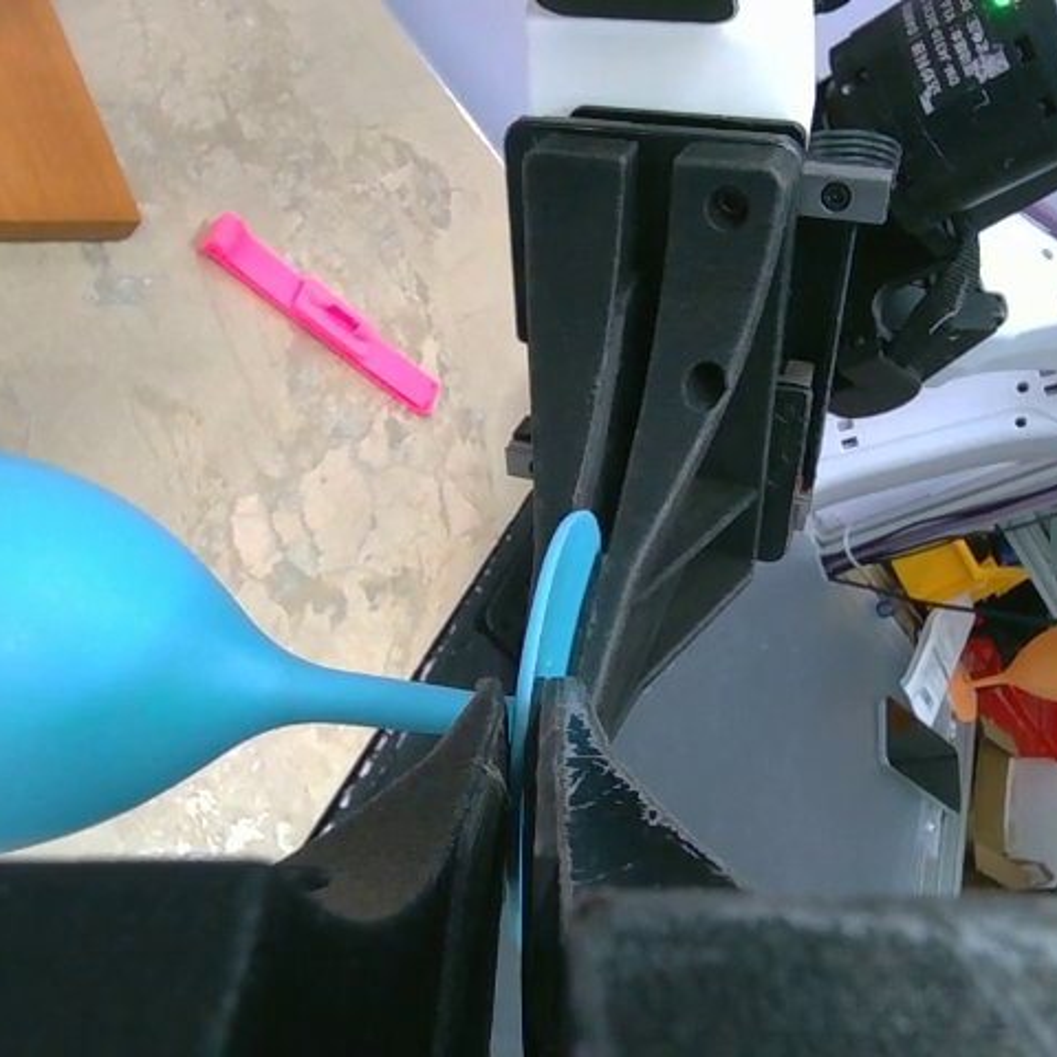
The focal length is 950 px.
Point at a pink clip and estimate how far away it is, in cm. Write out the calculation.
Position in the image: (285, 287)
Endpoints: (210, 228), (437, 397)
Span in pixels = sqrt((437 - 210)^2 + (397 - 228)^2) = 283 px
True span ≈ 16.0 cm
Depth = focal length * true span / span in pixels = 950 * 16.0 / 283 = 53.7 cm
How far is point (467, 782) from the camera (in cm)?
10.1
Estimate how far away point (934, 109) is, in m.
0.233
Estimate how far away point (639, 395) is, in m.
0.194
